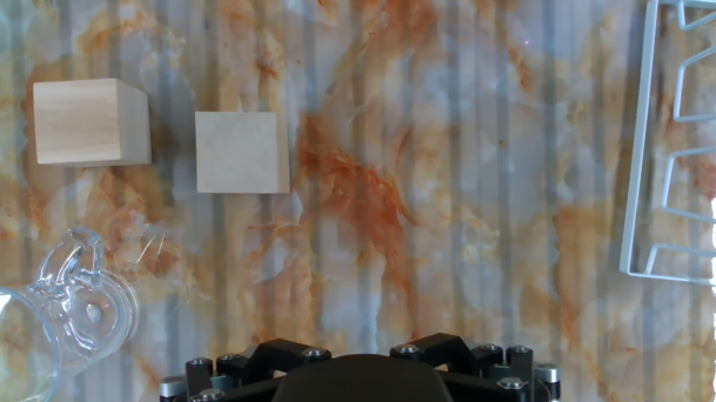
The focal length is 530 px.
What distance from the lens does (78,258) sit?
17.68 inches

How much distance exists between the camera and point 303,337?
1.479ft

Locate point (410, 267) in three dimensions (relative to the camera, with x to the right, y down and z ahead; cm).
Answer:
(4.5, 5.7, 45.1)

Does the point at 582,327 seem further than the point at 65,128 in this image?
Yes

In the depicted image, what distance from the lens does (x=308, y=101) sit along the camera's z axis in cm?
44.8

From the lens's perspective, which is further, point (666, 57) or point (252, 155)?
point (666, 57)

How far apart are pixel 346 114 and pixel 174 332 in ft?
0.767

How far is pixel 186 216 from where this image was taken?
449 millimetres

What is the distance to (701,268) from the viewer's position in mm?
451

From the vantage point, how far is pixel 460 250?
0.451 m

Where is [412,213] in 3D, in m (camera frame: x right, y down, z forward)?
(0.046, 0.011, 0.450)

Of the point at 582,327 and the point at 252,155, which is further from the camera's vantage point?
the point at 582,327

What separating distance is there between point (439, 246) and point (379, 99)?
0.135 metres

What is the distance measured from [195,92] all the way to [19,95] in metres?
0.146

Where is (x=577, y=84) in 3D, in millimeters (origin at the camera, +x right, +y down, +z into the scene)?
(186, -99, 449)

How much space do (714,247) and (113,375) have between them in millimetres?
522

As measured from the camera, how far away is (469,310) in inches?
17.77

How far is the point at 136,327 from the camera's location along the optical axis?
450 millimetres

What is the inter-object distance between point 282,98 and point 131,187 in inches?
5.80

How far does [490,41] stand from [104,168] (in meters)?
0.341

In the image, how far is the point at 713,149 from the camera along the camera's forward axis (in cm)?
44.9
